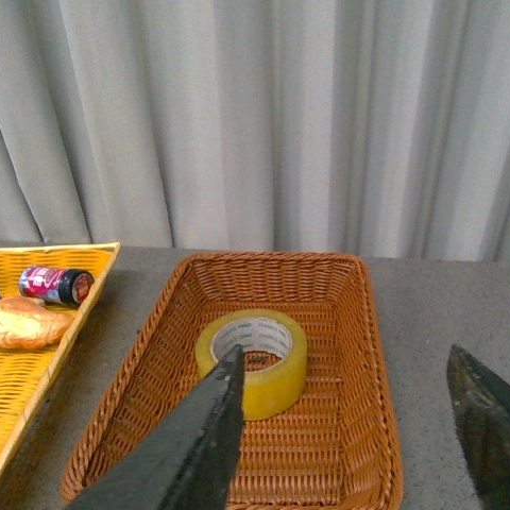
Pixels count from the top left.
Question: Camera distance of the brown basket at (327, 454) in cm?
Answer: about 37.6 cm

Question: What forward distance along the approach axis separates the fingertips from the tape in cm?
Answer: about 19.8 cm

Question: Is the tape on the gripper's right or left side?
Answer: left

